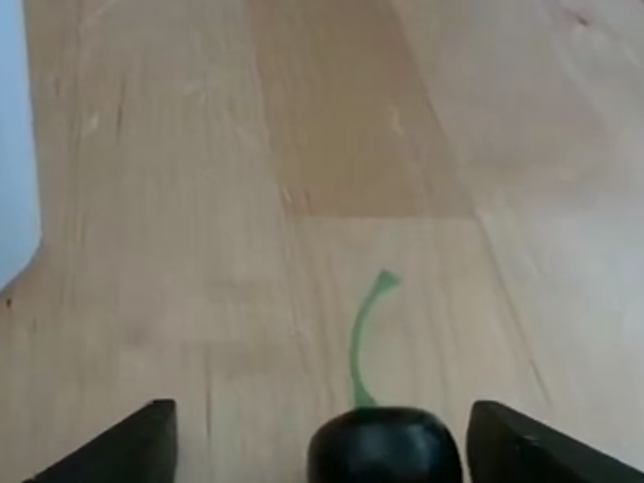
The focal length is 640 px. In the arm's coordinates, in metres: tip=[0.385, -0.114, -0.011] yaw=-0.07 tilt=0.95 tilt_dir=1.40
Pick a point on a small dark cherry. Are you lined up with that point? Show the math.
Small dark cherry: pixel (385, 480)
Going straight down, the gripper lands at: (312, 435)
Error right in the image ≈ 0.005 m
Error up in the image ≈ -0.016 m
Image right, in the arm's axes = (cos(yaw), sin(yaw)) = (cos(-0.07), sin(-0.07)) = (0.998, -0.070)
Image up, in the arm's axes = (-sin(yaw), cos(yaw)) = (0.070, 0.998)
Move = error right × image right + error up × image up = 0.005 × (0.998, -0.070) + (-0.016) × (0.070, 0.998) = (0.004, -0.016) m
New position = tip + move = (0.385, -0.114) + (0.004, -0.016) = (0.389, -0.130) m
Length of the move = √(0.004² + (-0.016)²) = 0.016 m
Lined up (within 0.02 m)? 0.016 < 0.02, so yes
